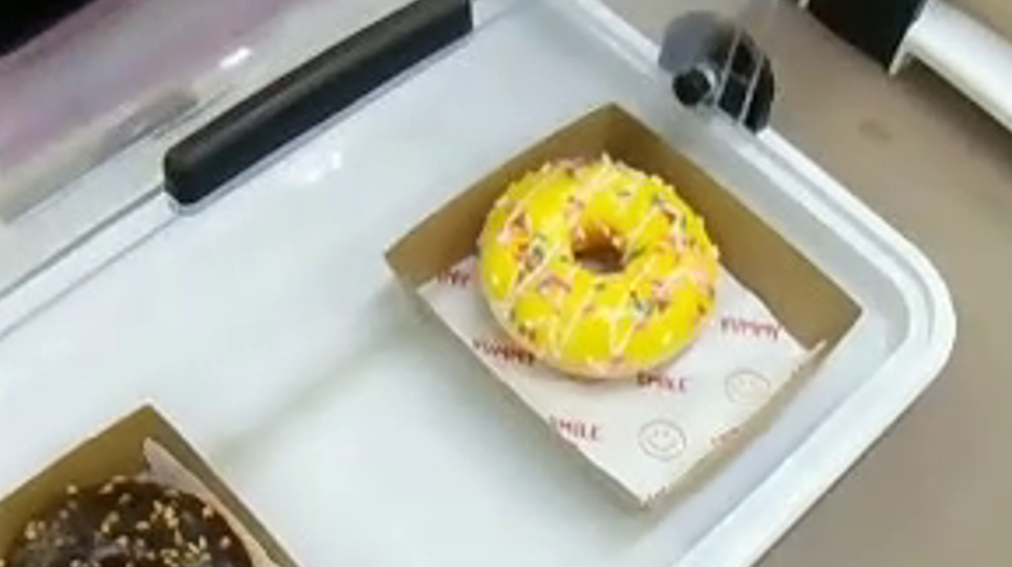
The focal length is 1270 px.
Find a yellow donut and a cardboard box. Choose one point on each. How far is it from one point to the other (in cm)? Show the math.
Yellow donut: pixel (597, 267), depth ≈ 51.0 cm
Cardboard box: pixel (691, 418), depth ≈ 49.0 cm
Gap across the image ≈ 7.0 cm
Depth gap = 51.0 − 49.0 = 2.0 cm
Total distance = √(gap across the image² + depth gap²) = √(7.0² + 2.0²) = 7.3 cm
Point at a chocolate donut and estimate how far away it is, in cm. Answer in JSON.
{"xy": [131, 554], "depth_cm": 39.9}
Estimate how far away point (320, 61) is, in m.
0.30
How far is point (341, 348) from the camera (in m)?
0.49
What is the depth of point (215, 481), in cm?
42.4
